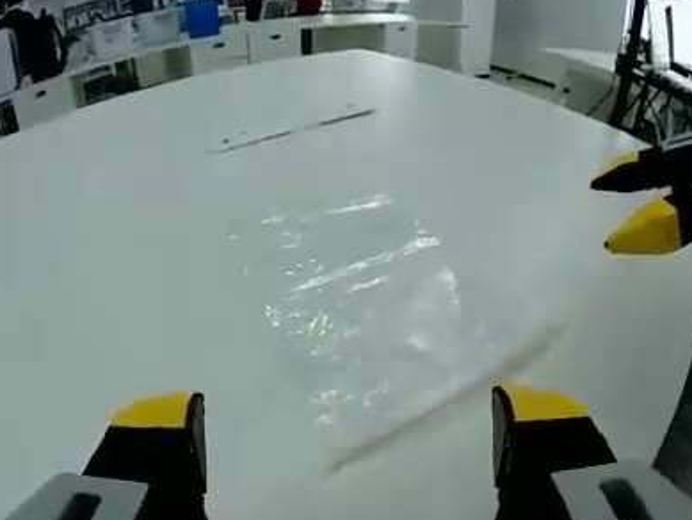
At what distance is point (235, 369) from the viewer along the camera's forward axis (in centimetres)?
22.9

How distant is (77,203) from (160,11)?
235.9 centimetres

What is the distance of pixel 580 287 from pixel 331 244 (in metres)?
0.23

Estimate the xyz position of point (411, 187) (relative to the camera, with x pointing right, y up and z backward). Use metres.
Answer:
(0.073, 0.079, -0.409)

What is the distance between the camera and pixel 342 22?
2.58 metres

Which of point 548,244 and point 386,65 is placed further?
point 386,65

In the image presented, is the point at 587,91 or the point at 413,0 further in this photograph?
the point at 413,0

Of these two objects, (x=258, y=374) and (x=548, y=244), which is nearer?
(x=258, y=374)

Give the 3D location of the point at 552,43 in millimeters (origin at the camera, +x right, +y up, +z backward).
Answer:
(2740, 2744, -3787)

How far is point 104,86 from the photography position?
3334 millimetres

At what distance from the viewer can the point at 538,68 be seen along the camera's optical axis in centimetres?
410.6

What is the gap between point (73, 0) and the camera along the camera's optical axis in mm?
4016

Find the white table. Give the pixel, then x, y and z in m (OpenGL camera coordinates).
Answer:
[31, 289], at (-0.300, -0.038, -0.267)

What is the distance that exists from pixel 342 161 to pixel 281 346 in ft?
0.94

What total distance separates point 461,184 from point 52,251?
1.532 feet

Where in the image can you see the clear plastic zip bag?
(369, 301)

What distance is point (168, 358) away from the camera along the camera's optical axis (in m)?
0.23

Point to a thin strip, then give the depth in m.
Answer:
(290, 121), 0.578 m

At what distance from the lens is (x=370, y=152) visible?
48.5 centimetres

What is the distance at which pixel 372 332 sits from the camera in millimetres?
255
